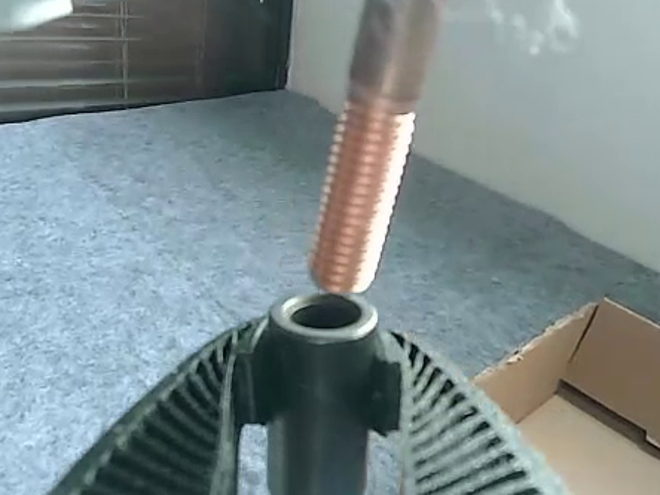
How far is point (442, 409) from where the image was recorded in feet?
0.33

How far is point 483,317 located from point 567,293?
0.07 m

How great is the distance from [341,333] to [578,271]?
0.41 m

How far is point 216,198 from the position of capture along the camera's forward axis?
1.752 feet

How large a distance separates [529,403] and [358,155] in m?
0.28

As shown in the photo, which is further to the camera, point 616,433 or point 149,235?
point 149,235

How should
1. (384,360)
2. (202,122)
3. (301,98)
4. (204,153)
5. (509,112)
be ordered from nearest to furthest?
(384,360), (509,112), (204,153), (202,122), (301,98)

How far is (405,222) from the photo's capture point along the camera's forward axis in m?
0.53

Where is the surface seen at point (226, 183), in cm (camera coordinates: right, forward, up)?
(-8.6, 56.2, 5.4)

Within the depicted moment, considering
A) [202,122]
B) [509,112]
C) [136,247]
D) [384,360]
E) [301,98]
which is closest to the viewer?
[384,360]

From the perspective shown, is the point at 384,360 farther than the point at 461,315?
No

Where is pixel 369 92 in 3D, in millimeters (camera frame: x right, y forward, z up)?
(5, 83, 19)

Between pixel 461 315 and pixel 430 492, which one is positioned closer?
pixel 430 492

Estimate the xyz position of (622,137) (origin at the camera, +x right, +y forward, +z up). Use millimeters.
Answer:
(219, 491, 82)

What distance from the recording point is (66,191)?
52.1 centimetres

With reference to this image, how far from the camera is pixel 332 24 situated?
2.332ft

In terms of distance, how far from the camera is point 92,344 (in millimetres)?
368

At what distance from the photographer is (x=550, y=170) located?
0.55 meters

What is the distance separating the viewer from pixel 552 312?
1.421 ft

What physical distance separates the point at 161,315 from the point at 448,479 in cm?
32.8

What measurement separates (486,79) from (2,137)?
0.43 m

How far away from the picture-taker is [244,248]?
0.47 metres

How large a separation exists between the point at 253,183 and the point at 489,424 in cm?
48.5
